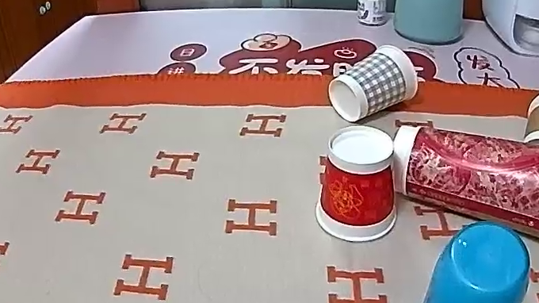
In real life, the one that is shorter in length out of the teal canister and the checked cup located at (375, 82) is the checked cup.
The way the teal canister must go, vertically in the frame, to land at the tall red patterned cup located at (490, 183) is down.
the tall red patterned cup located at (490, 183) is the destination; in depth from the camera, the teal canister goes closer
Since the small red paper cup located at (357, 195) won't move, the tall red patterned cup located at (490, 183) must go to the left in the image to meet it.
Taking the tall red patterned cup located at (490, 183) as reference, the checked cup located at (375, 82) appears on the left side in the photo.
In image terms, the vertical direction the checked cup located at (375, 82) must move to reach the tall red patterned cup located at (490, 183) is down.
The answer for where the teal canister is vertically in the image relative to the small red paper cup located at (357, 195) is up.
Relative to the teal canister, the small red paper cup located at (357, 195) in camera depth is closer.
